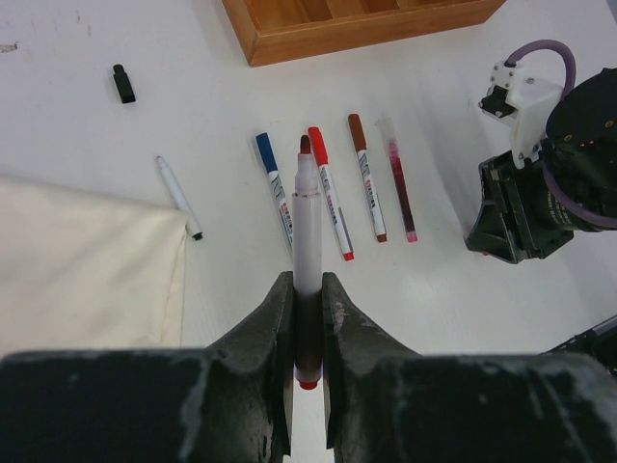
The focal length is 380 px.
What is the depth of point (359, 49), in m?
0.436
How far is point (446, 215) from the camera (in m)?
0.423
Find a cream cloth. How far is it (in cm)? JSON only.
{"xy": [93, 262], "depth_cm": 29.5}
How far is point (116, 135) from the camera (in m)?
0.333
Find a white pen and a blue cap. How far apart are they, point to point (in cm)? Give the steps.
White pen: pixel (174, 188), depth ≈ 33.3 cm
Blue cap: pixel (264, 145), depth ≈ 36.4 cm
Offset in the image plane ≈ 8.8 cm
Depth offset = 36.4 − 33.3 = 3.1 cm
Total distance = √(offset in the image plane² + depth offset²) = √(8.8² + 3.1²) = 9.3 cm
